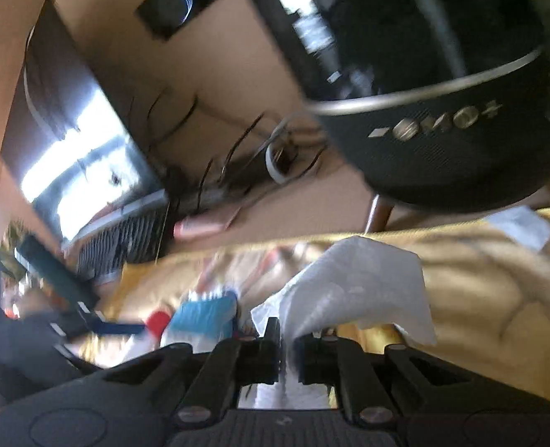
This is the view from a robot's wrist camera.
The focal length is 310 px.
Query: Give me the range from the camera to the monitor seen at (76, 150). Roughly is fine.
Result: 47 centimetres.
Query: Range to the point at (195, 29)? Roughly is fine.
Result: Around 39 centimetres.
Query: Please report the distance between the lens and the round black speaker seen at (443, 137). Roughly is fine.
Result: 15 centimetres.
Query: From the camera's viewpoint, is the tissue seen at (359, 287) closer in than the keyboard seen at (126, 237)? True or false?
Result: True
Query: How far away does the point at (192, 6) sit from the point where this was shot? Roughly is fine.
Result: Estimated at 35 centimetres.
